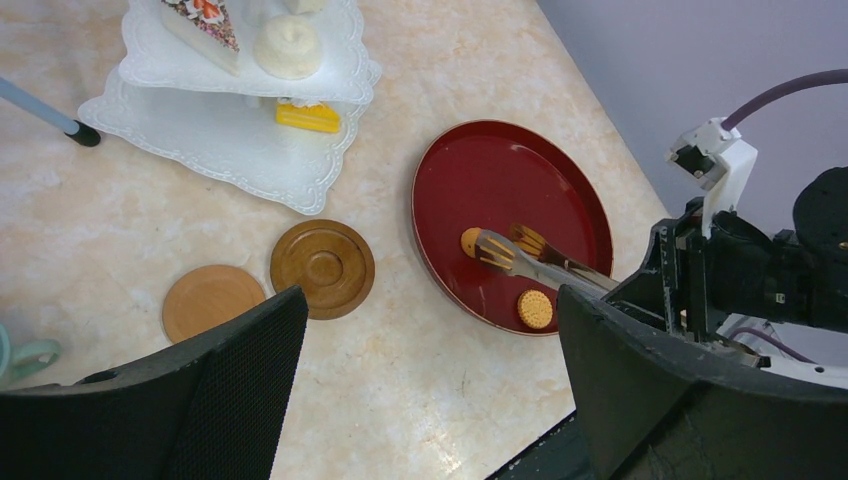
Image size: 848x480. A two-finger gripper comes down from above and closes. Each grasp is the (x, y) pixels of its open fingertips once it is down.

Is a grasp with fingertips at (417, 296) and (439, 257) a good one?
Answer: Yes

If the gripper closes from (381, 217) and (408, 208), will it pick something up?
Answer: No

